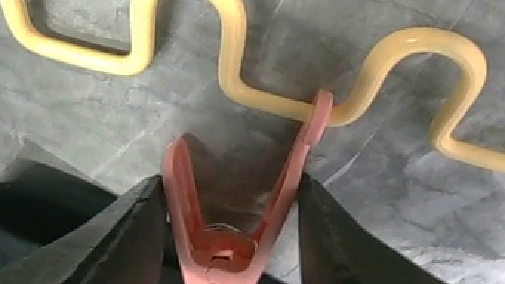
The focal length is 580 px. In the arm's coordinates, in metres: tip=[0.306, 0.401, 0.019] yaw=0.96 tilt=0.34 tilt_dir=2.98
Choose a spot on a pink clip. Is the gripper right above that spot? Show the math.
Pink clip: at (224, 261)
Where the gripper would land: (231, 183)
Error right in the picture ≈ 0.000 m
Error up in the picture ≈ -0.014 m
Picture right, in the arm's axes = (cos(yaw), sin(yaw)) = (cos(0.96), sin(0.96)) = (0.574, 0.819)
Picture up, in the arm's axes = (-sin(yaw), cos(yaw)) = (-0.819, 0.574)
Move = error right × picture right + error up × picture up = 0.000 × (0.574, 0.819) + (-0.014) × (-0.819, 0.574) = (0.011, -0.008) m
Target = tip + move = (0.306, 0.401) + (0.011, -0.008) = (0.317, 0.393) m
Length of the move = √(0.011² + (-0.008)²) = 0.014 m
Lined up (within 0.02 m)? 0.014 < 0.02, so yes
